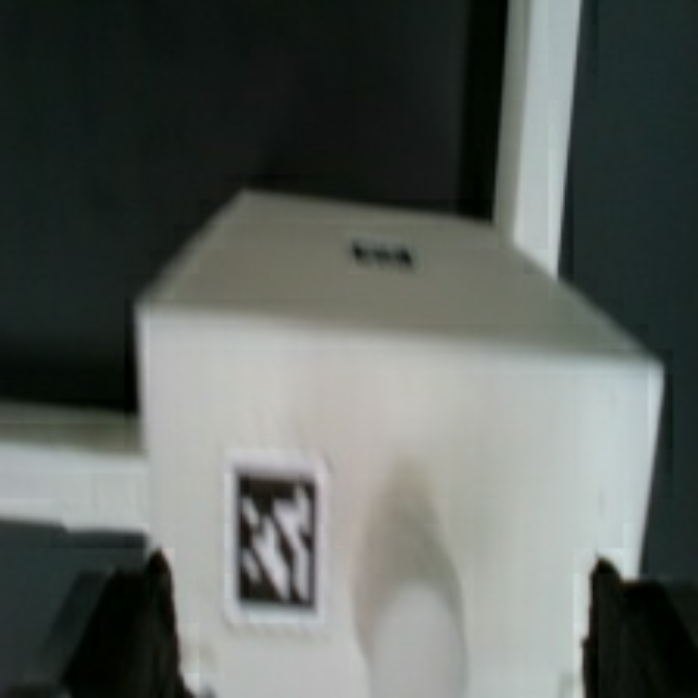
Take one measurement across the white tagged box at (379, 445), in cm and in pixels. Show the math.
Real size ≈ 11.7 cm
Edge pixels: (144, 445), (655, 445)
Apparent size = 655 - 144 = 511 px
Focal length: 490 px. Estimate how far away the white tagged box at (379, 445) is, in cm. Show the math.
Distance from the camera = focal length × real size / apparent size = 490 × 11.7 / 511 = 11.2 cm
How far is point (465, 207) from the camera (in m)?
0.24
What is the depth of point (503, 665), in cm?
12.1
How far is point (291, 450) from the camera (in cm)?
11.3
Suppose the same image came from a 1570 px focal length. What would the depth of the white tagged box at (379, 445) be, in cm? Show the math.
Distance from the camera = focal length × real size / apparent size = 1570 × 11.7 / 511 = 35.9 cm
